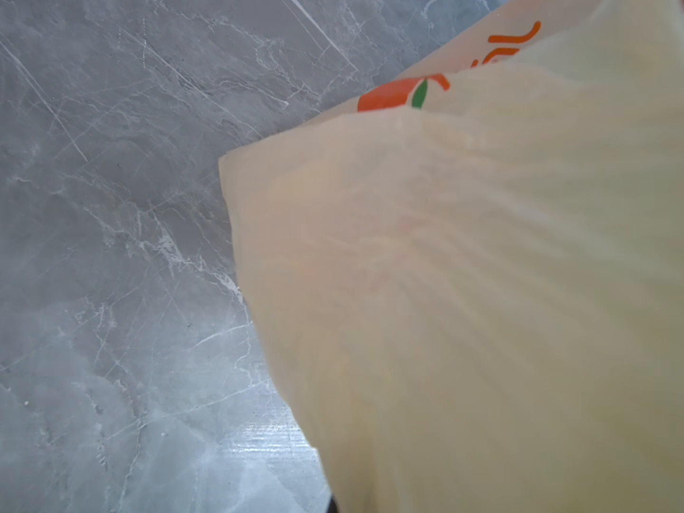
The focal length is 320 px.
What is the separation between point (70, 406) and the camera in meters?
0.27

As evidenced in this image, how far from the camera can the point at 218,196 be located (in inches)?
11.20

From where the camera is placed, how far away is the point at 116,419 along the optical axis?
273mm

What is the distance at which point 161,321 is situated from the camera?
0.28 meters

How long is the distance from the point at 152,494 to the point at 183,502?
0.084 ft

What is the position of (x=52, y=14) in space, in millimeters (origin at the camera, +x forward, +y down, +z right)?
(292, -189, -240)

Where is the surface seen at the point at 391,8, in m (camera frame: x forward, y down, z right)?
(0.298, -0.216, 0.048)

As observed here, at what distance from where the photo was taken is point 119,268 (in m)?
0.28

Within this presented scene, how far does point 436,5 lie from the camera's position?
0.30 meters

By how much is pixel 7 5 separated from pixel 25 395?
299mm

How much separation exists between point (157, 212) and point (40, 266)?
0.10 m

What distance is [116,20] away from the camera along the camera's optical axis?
0.960 ft

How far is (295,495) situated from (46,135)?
1.134ft

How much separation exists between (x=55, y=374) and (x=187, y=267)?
126 millimetres

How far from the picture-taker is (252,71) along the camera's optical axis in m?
0.29

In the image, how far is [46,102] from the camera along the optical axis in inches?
11.32

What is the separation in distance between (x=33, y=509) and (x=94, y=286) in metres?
0.17

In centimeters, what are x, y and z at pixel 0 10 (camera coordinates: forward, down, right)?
(29.2, -19.0, -27.9)
